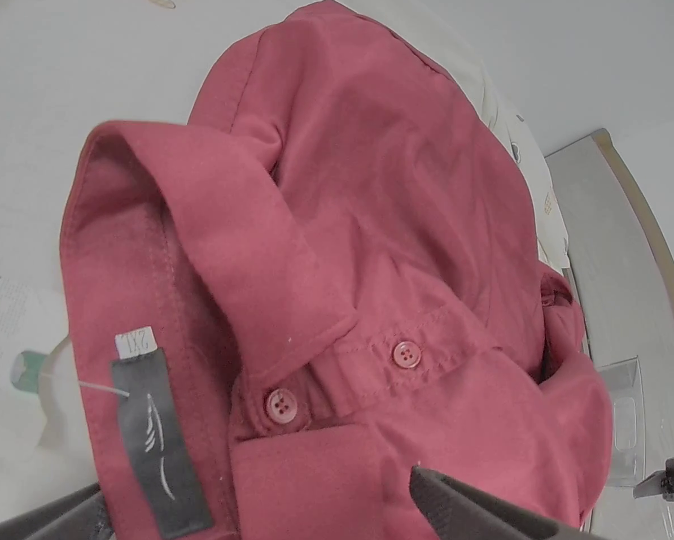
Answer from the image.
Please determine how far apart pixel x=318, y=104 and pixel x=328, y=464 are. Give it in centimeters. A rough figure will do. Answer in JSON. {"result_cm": 14}
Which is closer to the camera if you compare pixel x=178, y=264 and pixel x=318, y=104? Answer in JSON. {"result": "pixel x=178, y=264"}
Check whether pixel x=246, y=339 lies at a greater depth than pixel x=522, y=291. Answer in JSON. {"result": false}
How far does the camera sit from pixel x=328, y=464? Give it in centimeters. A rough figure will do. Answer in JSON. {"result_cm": 8}
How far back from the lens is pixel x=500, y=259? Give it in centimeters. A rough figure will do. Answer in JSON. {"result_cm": 22}
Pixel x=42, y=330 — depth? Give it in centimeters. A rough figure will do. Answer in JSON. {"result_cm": 5}
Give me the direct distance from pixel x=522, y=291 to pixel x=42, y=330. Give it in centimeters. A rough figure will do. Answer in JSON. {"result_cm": 31}
